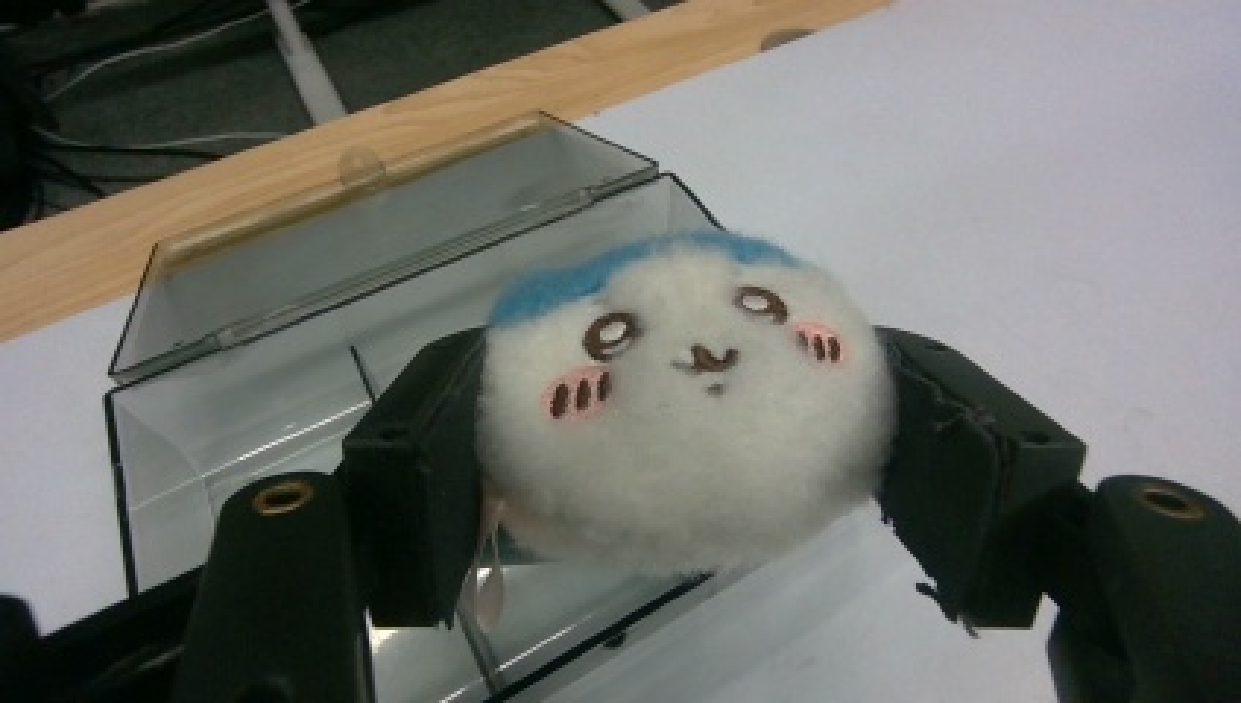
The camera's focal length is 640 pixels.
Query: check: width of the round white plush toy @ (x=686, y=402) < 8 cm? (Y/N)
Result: Y.
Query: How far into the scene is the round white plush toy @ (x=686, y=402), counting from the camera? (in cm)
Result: 7.0
